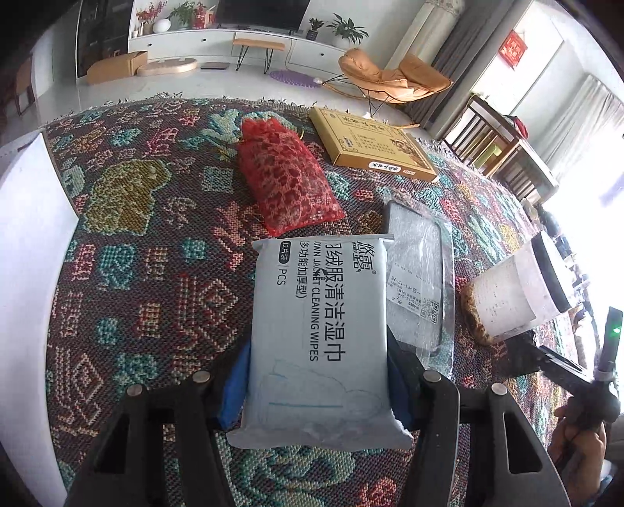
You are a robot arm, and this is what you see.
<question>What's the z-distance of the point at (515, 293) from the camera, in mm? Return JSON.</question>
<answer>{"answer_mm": 169}</answer>
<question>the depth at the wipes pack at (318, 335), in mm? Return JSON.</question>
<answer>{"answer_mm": 95}</answer>
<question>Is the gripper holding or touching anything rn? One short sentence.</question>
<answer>It has a white pack of cleaning wipes between its jaws.</answer>
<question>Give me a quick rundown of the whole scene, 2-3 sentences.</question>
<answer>A gripper is working over a surface covered in a dark, multicolored woven cloth, with several packaged items, a red patterned pouch and a yellow box on it. Behind it is a bright living room with a tan lounge chair, a white TV cabinet and some plants. At the right, a hand is holding a black device with a green light.</answer>
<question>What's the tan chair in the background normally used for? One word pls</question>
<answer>Sitting</answer>
